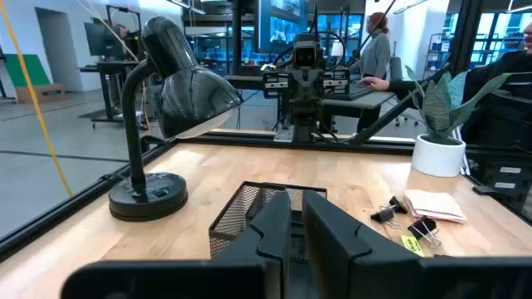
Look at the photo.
> If a robot mixed up left and right and fetched what it thought was the left one of the binder clip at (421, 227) and the black desk lamp in this image, which would it bring, the black desk lamp or the binder clip?
The binder clip.
> If only the right half of the picture were blacked out, would the binder clip be mostly blacked out too?
Yes.
> To get the black desk lamp farther from the gripper, should someone slide it left or right in the camera image?
Left.
